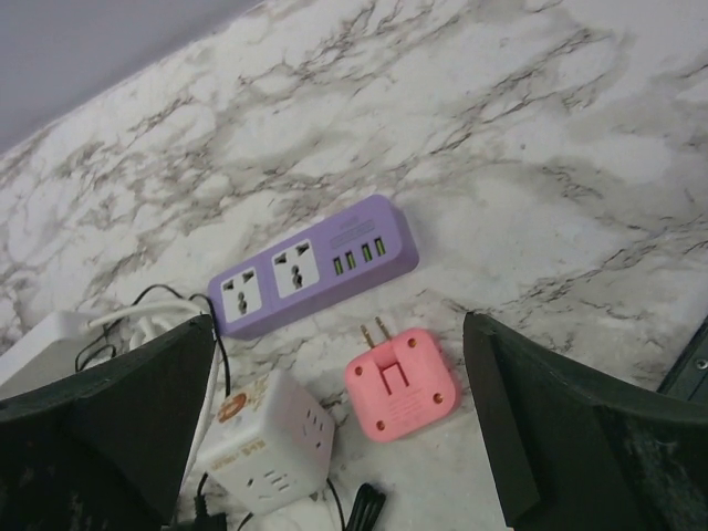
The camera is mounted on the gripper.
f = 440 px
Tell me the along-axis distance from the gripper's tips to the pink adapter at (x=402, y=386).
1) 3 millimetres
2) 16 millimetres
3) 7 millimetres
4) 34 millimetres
4
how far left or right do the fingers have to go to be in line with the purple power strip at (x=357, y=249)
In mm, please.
right by 7 millimetres
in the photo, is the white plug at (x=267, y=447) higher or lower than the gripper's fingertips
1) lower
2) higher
1
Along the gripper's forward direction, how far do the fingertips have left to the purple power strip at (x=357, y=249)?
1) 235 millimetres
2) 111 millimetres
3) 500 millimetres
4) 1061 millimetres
2
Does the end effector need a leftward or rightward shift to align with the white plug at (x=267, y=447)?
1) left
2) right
1
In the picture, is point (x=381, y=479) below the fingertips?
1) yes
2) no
1
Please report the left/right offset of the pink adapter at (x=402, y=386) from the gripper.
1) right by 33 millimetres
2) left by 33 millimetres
1
